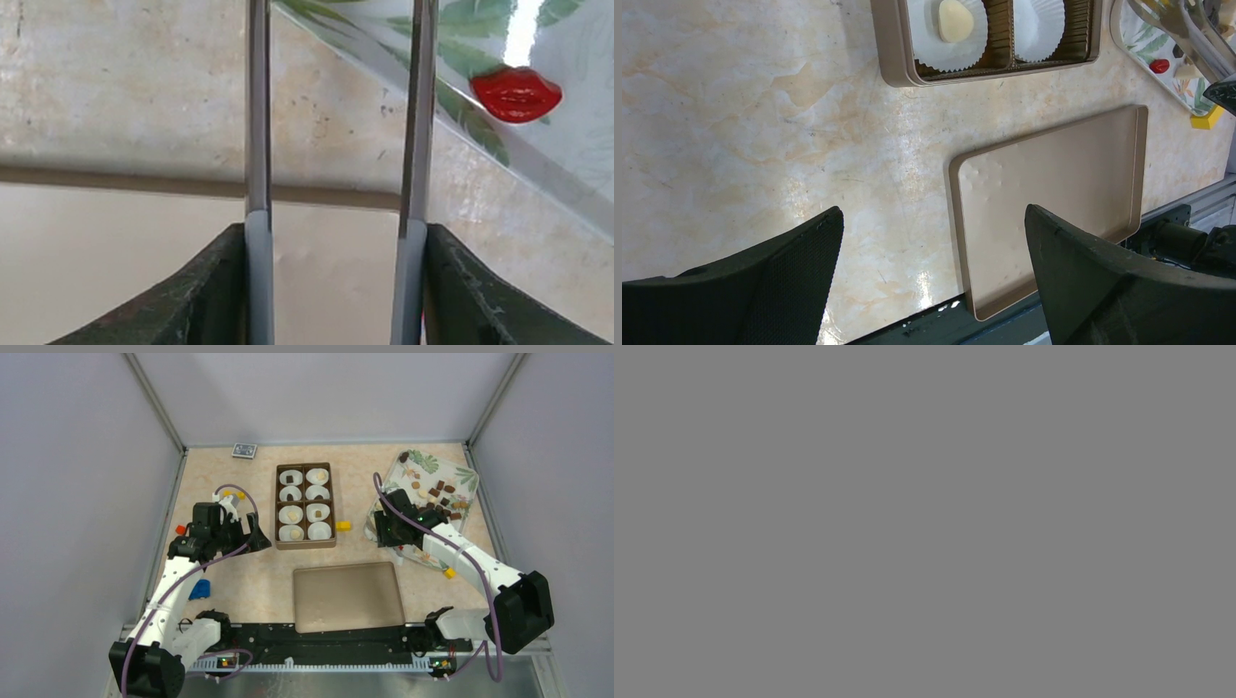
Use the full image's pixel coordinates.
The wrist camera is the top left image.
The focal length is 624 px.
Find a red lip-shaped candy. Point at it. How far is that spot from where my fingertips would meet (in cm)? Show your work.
Where the fingertips would meet: pixel (338, 234), depth ≈ 14.9 cm
Red lip-shaped candy: pixel (517, 94), depth ≈ 22.6 cm
Forward = object depth - fingertip depth = 22.6 - 14.9 = 7.7 cm
Right of the fingertips ≈ 6.3 cm
Down from the fingertips ≈ -4.0 cm
Total distance = sqrt(forward^2 + right^2 + down^2) = sqrt(7.7^2 + 6.3^2 + (-4.0)^2) = 10.7 cm
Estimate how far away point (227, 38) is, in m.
0.234
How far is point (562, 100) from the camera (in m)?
0.235
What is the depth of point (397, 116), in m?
0.244
